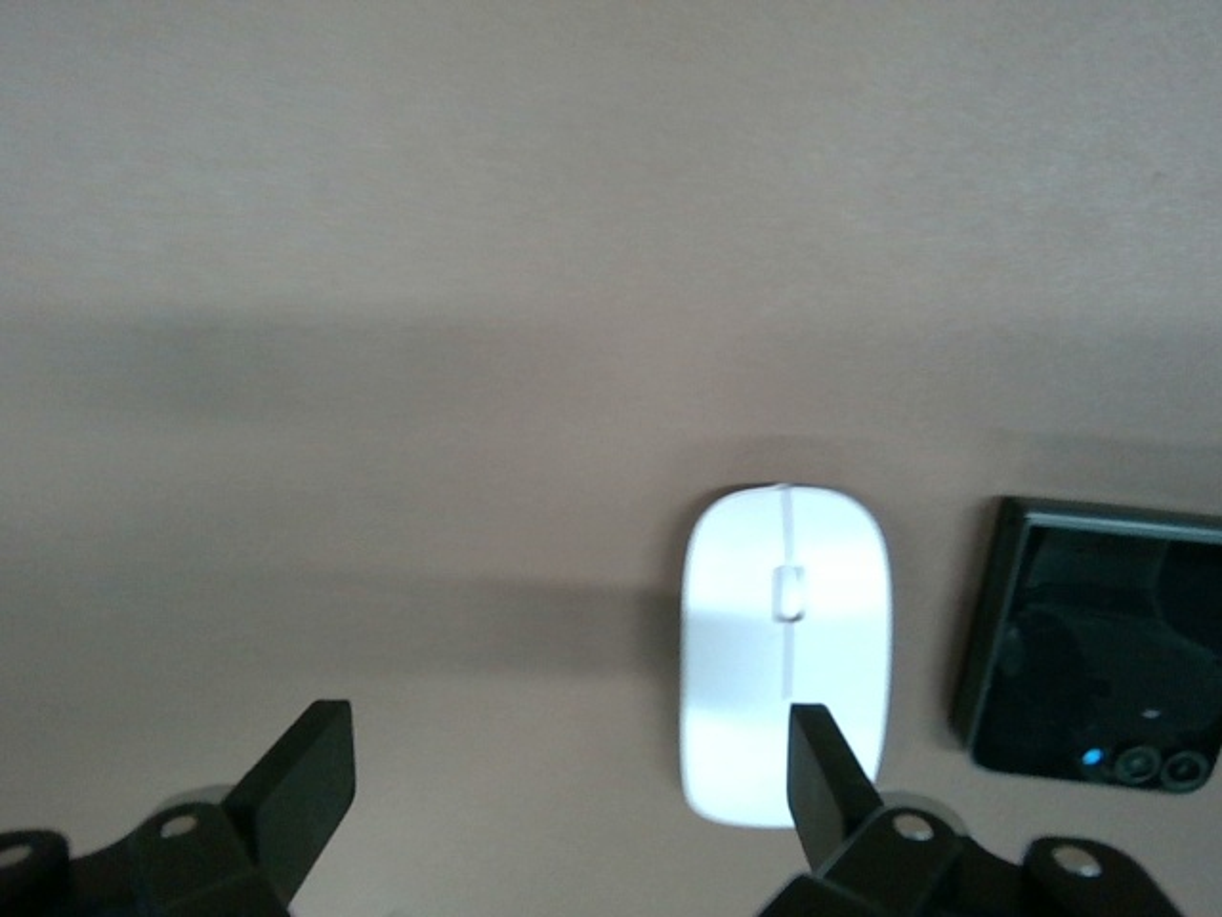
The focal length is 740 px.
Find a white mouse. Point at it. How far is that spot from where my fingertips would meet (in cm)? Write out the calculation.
Where the fingertips would meet: at (570, 746), depth ~ 16.4 cm
White mouse: at (787, 577), depth ~ 20.0 cm
Ahead = object depth - fingertip depth = 20.0 - 16.4 = 3.6 cm
Right of the fingertips ~ 5.6 cm
Down from the fingertips ~ -3.2 cm
Distance = sqrt(ahead**2 + right**2 + down**2) = sqrt(3.6**2 + 5.6**2 + (-3.2)**2) = 7.4 cm
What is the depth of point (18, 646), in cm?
24.4
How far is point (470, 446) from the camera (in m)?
0.216
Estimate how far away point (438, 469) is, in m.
0.218
